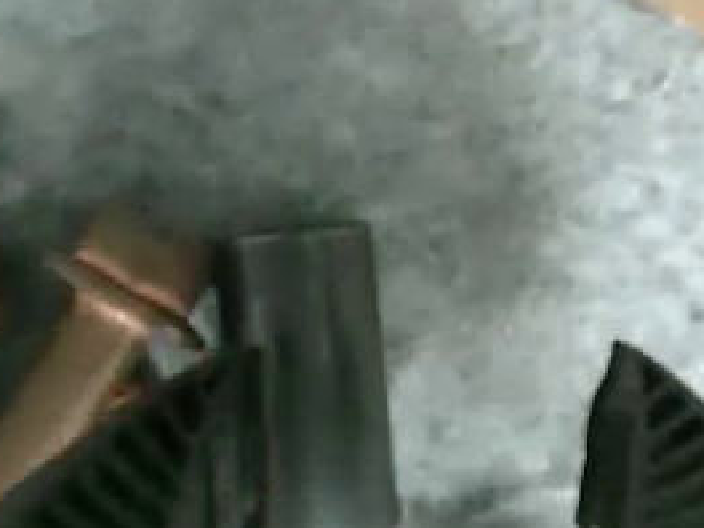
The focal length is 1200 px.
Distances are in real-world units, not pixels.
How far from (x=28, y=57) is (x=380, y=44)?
4.2cm

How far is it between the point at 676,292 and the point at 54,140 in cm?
7.6

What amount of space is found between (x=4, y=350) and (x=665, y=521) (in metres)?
0.080

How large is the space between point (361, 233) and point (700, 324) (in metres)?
0.043

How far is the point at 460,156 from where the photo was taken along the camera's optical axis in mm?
143

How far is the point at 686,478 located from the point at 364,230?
0.045 metres

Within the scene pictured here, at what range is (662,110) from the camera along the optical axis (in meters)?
0.143

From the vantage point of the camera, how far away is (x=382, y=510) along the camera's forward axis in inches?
5.21

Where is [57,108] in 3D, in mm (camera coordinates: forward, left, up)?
(142, 35, 19)

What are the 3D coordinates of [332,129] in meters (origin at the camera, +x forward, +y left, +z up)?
(0.143, 0.002, 0.016)

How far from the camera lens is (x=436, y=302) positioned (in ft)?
0.473

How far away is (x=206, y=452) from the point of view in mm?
113

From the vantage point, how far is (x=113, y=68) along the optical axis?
0.142 m

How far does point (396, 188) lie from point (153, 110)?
30mm

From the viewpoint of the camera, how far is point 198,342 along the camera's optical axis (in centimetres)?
13.8

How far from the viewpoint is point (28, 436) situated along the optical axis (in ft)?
0.442

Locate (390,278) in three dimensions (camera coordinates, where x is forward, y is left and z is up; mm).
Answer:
(144, -5, -2)

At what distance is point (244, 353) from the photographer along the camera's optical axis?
0.420 feet
